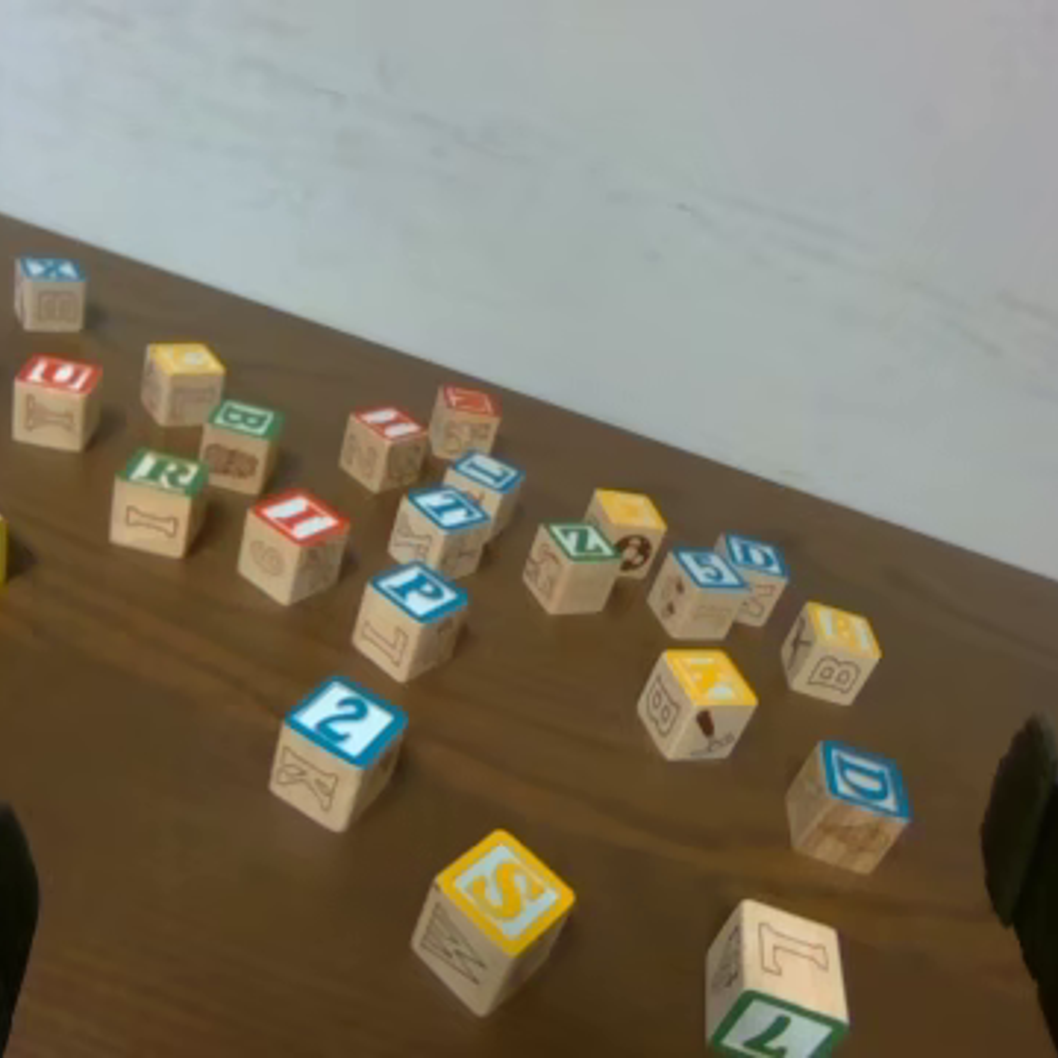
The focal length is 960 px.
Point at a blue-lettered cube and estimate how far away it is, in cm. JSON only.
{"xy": [844, 803], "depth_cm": 32.7}
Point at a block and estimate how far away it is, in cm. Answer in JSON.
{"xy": [498, 900], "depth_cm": 25.3}
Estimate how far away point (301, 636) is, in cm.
36.6
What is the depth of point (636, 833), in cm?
32.9
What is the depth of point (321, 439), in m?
0.496
